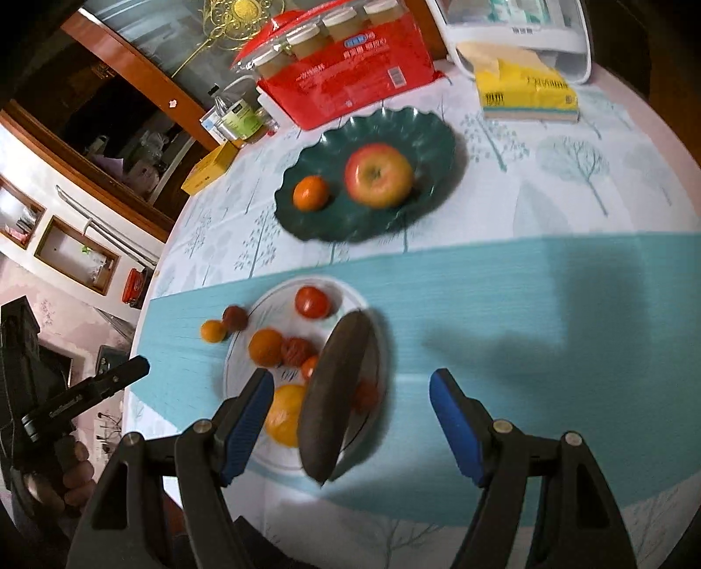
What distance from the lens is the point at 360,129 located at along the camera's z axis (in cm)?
34.1

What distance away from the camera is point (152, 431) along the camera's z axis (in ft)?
1.126

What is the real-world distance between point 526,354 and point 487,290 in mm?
61

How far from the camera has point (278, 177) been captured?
0.419 m

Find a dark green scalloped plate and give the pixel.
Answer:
(421, 127)

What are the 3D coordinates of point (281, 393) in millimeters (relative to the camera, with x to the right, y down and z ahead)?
(-54, 71, 192)

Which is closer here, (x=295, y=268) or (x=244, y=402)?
(x=244, y=402)

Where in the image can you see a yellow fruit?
[287,414]

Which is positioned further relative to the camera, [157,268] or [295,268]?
[157,268]

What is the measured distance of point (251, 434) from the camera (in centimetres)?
8.2

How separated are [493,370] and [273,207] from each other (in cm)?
36.5

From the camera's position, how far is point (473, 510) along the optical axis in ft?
0.438

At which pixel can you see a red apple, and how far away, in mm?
(378,174), 222 mm

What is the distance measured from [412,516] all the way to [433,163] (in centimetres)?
32.7

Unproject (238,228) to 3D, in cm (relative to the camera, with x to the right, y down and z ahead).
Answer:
(-19.1, -12.2, 41.2)

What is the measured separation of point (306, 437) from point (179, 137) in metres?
2.011

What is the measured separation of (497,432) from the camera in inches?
2.61

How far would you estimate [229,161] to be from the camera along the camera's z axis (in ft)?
1.943

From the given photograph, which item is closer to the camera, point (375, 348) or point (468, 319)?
point (468, 319)

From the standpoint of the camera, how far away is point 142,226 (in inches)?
42.28

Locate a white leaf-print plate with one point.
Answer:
(239, 355)

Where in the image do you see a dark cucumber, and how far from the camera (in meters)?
[338,394], 0.169 meters
